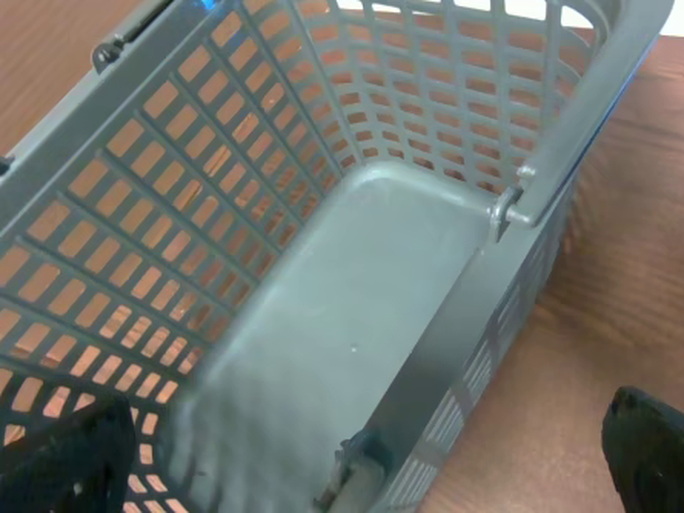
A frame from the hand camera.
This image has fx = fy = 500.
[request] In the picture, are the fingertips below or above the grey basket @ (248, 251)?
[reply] below
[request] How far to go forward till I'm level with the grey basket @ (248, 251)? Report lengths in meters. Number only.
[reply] 0.34
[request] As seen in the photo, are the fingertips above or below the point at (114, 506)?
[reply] above
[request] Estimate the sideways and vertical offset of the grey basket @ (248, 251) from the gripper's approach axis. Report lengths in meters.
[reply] 0.11 to the left, then 0.14 down
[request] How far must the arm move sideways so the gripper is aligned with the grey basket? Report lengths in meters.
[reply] 0.11 to the left
